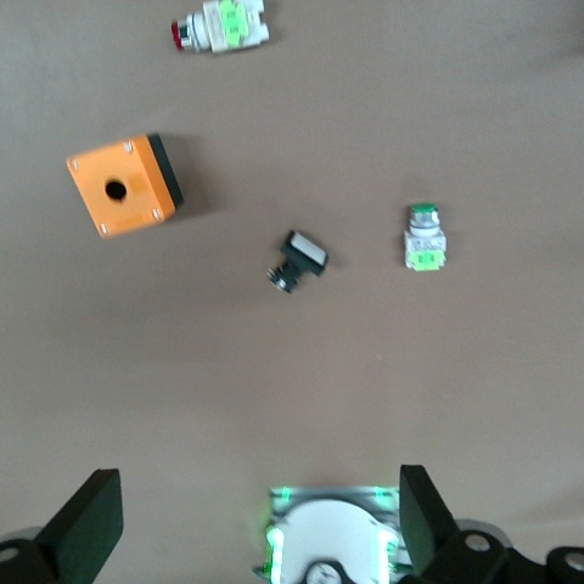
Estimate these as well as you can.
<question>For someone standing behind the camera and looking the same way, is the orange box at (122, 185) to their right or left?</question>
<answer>left</answer>
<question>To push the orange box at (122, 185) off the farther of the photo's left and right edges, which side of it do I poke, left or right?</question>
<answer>left</answer>
